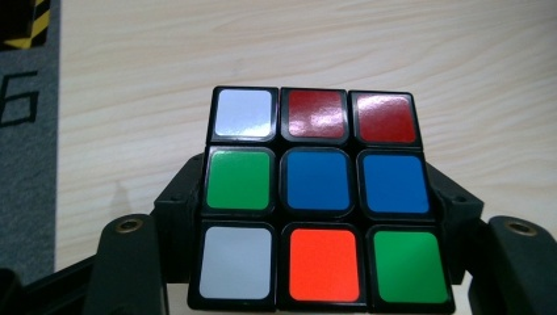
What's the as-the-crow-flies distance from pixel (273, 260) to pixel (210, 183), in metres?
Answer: 0.026 metres
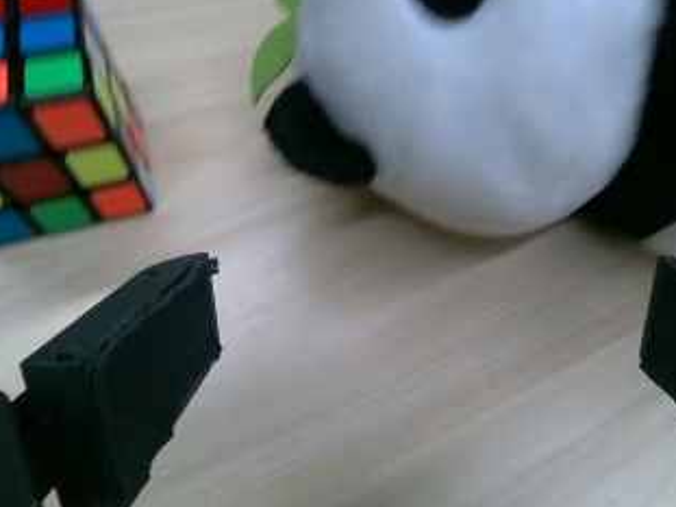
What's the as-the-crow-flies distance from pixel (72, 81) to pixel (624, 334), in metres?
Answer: 0.193 metres
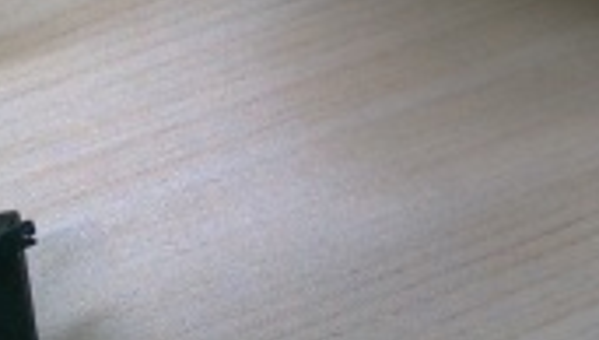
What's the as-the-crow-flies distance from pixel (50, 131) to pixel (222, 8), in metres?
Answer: 0.034 metres
